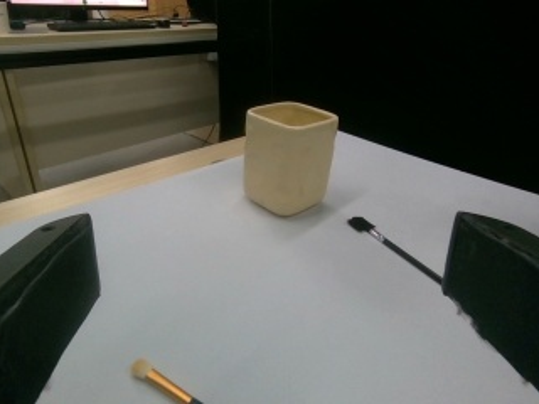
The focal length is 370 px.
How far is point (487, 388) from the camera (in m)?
0.247
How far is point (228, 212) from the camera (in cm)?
43.0
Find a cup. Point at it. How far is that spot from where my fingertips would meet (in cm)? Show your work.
Where the fingertips would meet: pixel (265, 226), depth: about 11.4 cm
Cup: pixel (292, 130), depth: about 36.5 cm
Forward = object depth - fingertip depth = 36.5 - 11.4 = 25.1 cm
Right of the fingertips: about 4.8 cm
Down from the fingertips: about -8.0 cm
Straight-line distance = sqrt(forward^2 + right^2 + down^2) = sqrt(25.1^2 + 4.8^2 + (-8.0)^2) = 26.8 cm
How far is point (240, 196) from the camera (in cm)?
46.5
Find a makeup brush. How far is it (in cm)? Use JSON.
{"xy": [145, 372], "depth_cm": 24.3}
